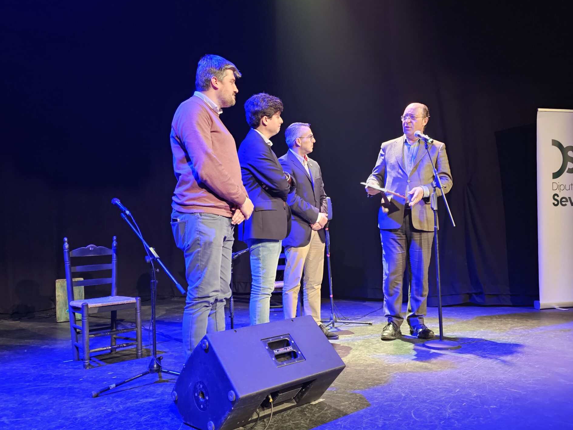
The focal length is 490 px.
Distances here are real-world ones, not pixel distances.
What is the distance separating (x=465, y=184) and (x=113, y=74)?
434 cm

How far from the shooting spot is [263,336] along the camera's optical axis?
207 centimetres

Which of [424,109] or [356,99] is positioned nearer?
[424,109]

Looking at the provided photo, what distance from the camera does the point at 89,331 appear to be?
394 centimetres

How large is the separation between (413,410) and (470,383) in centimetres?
53

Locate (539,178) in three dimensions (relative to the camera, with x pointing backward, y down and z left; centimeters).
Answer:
(-489, -37, -254)

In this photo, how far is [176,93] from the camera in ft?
20.5

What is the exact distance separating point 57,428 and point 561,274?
4.68 meters

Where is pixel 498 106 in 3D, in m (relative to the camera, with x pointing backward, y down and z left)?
(-5.28, -1.18, -2.30)

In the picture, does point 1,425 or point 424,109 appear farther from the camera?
point 424,109

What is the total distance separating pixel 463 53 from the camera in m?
5.34

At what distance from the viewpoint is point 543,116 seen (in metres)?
4.88

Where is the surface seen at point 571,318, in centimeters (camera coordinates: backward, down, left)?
(-433, 92, -254)

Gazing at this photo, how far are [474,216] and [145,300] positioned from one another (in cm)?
411

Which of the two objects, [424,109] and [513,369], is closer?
[513,369]

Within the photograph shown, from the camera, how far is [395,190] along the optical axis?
3.66m

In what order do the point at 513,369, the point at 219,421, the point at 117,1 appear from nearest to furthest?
the point at 219,421, the point at 513,369, the point at 117,1

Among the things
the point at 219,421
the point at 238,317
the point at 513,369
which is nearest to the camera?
the point at 219,421

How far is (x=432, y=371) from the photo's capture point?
9.09 feet

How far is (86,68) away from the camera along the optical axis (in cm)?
574

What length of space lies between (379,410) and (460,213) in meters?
3.64

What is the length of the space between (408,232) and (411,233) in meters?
0.03

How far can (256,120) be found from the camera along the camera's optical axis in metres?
2.95
